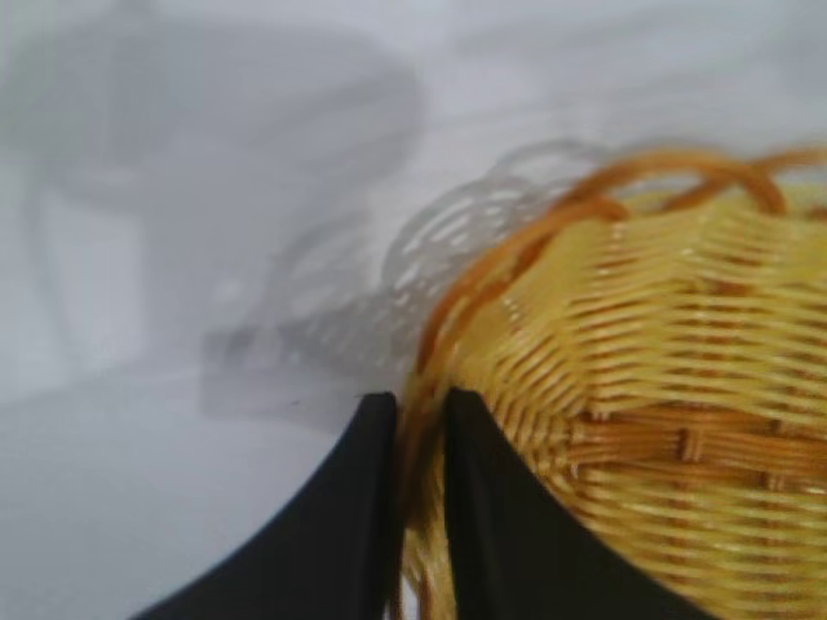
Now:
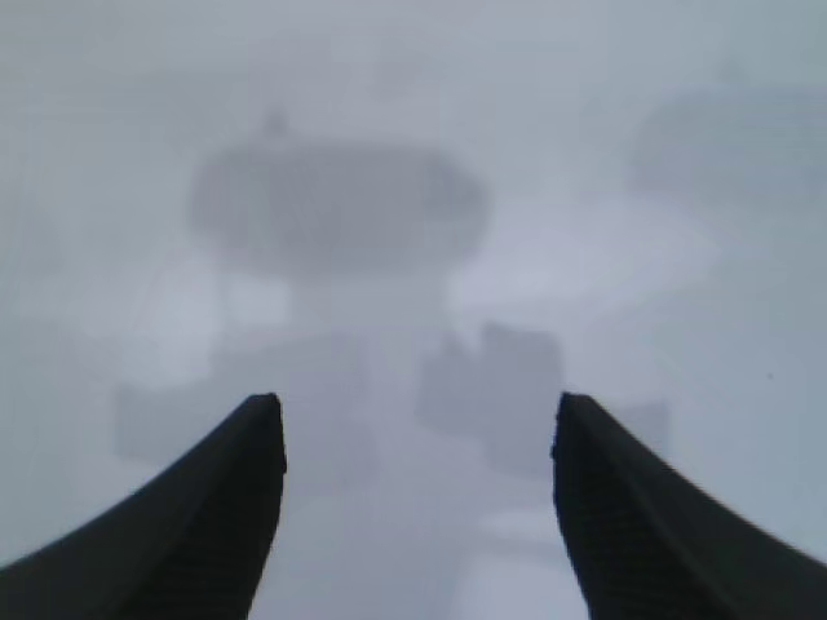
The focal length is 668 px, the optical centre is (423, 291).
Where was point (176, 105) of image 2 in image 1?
out of view
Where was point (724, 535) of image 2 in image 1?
on the gripper
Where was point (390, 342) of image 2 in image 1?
out of view
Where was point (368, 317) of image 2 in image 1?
out of view
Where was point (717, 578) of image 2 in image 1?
on the gripper
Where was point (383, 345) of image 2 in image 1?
out of view
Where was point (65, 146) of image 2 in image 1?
out of view
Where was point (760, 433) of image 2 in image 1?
out of view
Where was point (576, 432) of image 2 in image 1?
on the gripper
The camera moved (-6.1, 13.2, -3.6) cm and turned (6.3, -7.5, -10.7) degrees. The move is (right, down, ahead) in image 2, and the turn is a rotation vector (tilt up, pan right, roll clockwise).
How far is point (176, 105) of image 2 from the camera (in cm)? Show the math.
Same point in image 1: out of view, so can't triangulate
Depth by eye: about 21.5 cm
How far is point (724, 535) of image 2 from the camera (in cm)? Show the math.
Same point in image 1: it moves with the camera, so can't triangulate
Depth by eye: about 7.8 cm
